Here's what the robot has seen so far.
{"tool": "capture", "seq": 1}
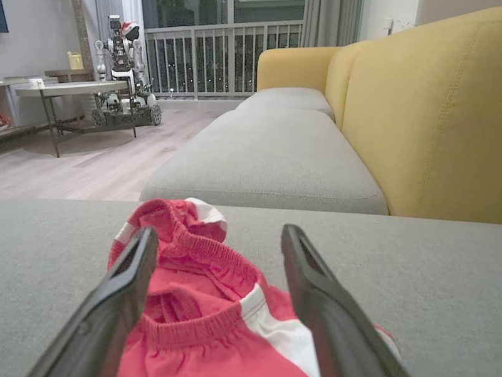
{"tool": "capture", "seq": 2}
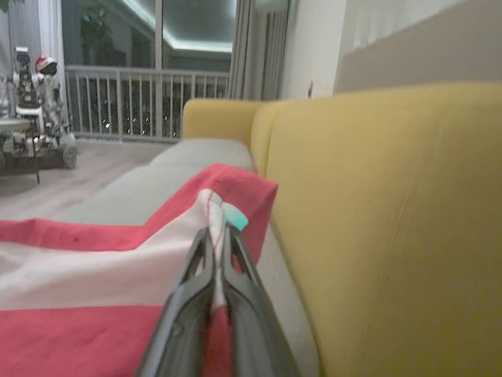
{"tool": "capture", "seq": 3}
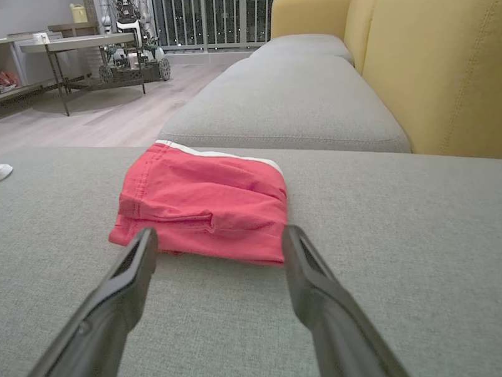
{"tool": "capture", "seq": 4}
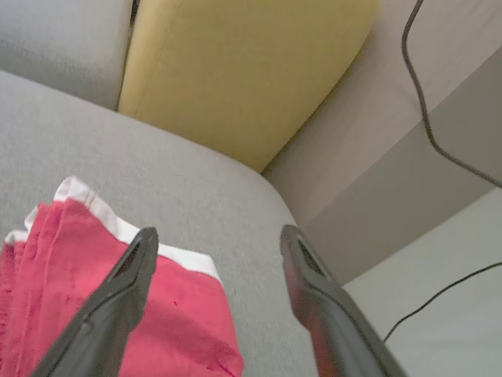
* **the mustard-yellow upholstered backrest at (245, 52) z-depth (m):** 0.46
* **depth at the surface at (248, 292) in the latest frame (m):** 0.32
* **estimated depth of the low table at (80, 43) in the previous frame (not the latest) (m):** 1.97
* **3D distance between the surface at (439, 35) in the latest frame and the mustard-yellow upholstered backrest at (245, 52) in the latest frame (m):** 0.27
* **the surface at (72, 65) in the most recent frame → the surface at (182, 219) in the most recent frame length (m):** 0.35
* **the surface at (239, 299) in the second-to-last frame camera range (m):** 0.23
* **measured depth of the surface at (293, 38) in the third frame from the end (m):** 2.96
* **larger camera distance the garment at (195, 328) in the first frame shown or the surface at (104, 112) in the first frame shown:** surface at (104, 112) in the first frame shown
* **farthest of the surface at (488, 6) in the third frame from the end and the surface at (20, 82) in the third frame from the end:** surface at (20, 82) in the third frame from the end
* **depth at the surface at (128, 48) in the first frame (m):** 2.87
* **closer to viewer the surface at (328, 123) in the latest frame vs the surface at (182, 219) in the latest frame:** surface at (182, 219) in the latest frame
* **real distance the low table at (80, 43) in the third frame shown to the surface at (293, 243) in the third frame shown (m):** 2.40
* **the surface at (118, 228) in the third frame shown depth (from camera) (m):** 0.25
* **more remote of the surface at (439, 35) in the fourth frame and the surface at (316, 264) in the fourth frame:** surface at (439, 35) in the fourth frame
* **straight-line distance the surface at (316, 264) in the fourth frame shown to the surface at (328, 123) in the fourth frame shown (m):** 0.52
